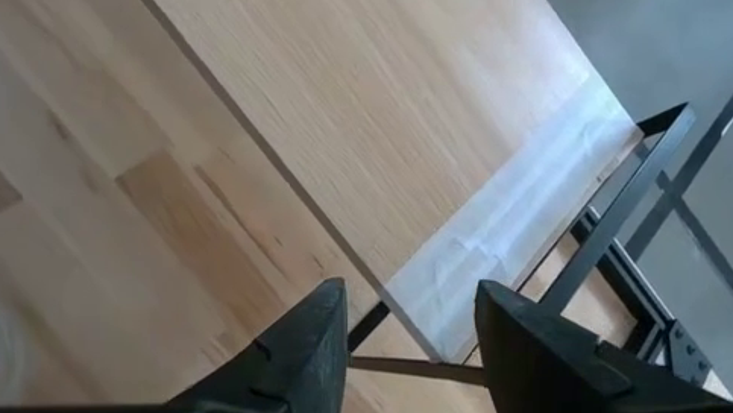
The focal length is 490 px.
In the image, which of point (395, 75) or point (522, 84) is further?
point (522, 84)

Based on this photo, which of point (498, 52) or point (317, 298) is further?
point (498, 52)

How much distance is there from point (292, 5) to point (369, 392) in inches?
10.16

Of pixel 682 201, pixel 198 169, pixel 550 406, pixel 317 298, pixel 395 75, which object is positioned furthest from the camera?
pixel 682 201

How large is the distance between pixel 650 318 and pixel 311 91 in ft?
1.327

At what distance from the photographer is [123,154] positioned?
0.317 m

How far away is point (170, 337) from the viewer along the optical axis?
30.4cm

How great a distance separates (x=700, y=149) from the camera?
1.995 m

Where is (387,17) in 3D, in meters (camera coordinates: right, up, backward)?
(0.010, 0.091, -0.237)

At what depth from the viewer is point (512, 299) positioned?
0.092m

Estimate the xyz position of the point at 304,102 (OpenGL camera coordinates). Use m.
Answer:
(-0.027, 0.044, -0.212)

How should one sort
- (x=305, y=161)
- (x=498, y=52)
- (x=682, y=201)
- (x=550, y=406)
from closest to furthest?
(x=550, y=406), (x=305, y=161), (x=498, y=52), (x=682, y=201)

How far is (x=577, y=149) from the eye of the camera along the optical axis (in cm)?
27.0

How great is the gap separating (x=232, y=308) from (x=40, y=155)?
0.150 m

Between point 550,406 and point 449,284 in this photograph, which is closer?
point 550,406

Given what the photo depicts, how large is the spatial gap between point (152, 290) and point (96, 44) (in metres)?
0.167

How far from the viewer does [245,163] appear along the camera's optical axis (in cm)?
34.9

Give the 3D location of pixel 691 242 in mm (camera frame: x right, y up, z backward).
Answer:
(1241, -136, -1846)

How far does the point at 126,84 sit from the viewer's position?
1.076 feet

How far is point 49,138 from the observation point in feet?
0.991

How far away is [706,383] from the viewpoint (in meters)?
0.453

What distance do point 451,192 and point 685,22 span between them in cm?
250.4
